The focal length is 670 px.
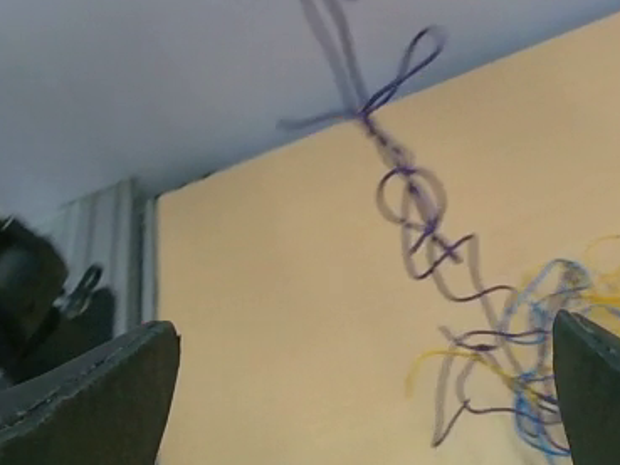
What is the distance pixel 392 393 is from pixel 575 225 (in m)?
0.198

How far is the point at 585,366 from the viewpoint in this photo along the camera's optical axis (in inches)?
4.69

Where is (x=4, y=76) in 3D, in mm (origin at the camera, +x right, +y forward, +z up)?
(-306, 708, 157)

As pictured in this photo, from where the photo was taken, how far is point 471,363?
0.443 meters

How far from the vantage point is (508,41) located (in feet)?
2.515

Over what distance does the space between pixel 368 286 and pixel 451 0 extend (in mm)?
375

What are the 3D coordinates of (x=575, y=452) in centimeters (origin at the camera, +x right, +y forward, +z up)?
(5.3, 12.6, -4.4)

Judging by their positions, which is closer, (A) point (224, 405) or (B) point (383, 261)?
(A) point (224, 405)

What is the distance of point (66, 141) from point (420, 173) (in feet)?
1.300

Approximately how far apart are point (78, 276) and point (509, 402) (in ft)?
1.487

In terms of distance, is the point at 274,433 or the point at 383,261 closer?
the point at 274,433

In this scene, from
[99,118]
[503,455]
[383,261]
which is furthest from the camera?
[99,118]

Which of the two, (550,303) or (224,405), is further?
(224,405)

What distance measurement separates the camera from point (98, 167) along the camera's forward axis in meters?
0.782

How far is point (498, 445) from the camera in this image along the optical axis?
0.391 m

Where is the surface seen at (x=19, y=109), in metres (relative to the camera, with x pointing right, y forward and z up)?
(-0.301, 0.731, 0.128)

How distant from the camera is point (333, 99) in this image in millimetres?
775

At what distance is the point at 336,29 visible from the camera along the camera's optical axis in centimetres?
72.8

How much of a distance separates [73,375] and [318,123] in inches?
27.48

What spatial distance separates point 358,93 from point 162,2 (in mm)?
233

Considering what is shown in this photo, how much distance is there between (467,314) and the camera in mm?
476

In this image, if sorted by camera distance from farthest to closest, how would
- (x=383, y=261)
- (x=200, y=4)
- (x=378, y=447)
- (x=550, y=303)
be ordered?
(x=200, y=4) → (x=383, y=261) → (x=550, y=303) → (x=378, y=447)

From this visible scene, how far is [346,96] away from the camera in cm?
77.7
